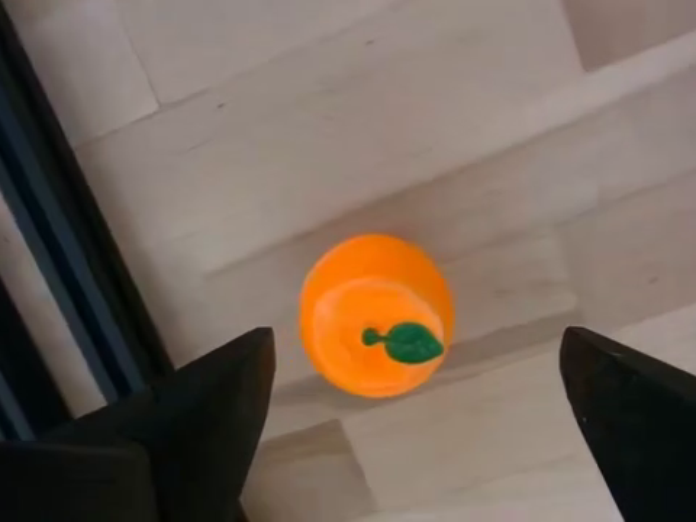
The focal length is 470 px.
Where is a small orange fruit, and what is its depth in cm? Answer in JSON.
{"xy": [379, 318], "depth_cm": 13.0}
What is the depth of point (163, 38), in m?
0.154
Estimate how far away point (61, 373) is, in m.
0.178
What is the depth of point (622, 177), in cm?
15.8
